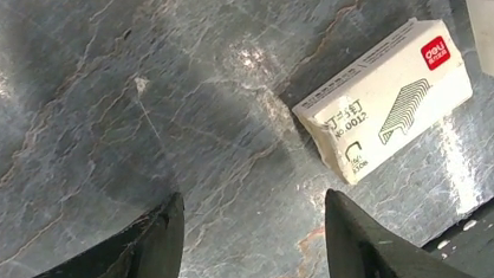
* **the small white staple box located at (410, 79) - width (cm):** 3.2
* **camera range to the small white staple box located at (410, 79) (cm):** 14.5
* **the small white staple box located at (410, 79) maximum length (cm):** 5.4
